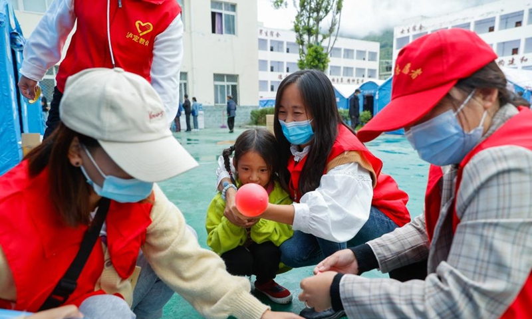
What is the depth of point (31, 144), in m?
3.598
